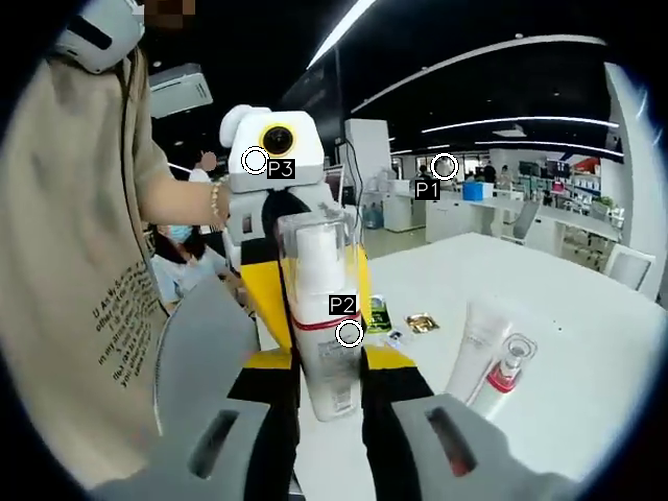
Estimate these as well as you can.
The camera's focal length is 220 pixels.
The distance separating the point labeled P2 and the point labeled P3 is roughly thirteen centimetres.
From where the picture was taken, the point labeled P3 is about fourteen centimetres away.
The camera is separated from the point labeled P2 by nine centimetres.
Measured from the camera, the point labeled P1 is four hundred fifteen centimetres away.
